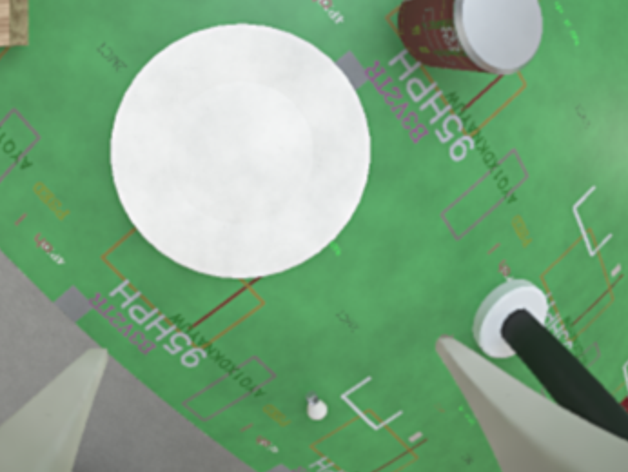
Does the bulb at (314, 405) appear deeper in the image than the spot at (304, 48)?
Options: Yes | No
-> Yes
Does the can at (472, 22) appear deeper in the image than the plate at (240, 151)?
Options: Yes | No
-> No
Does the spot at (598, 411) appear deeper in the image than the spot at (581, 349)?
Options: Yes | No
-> No
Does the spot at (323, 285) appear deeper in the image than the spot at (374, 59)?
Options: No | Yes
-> Yes
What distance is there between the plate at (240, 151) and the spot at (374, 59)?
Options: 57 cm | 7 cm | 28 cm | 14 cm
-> 14 cm
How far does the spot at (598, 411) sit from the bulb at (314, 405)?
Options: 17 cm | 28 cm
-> 28 cm
